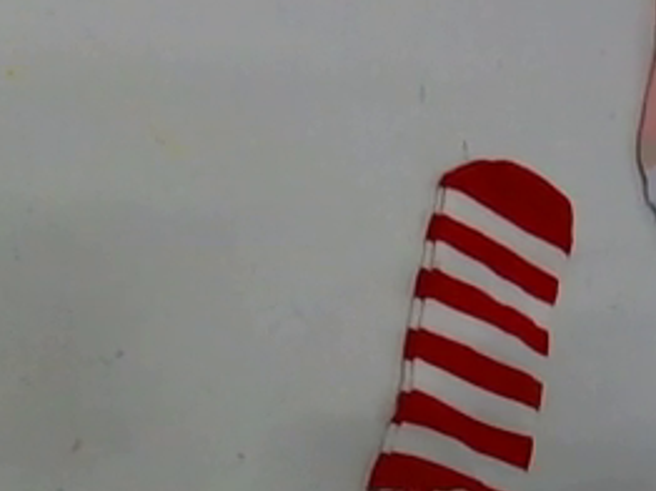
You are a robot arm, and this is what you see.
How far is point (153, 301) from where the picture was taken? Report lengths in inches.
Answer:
15.7 inches
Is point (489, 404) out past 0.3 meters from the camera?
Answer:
yes
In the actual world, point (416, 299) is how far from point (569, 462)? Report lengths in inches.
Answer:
4.8 inches
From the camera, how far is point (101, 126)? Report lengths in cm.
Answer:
40.7 centimeters
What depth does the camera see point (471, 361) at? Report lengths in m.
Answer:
0.476 meters
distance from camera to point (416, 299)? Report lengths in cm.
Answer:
47.8 centimeters
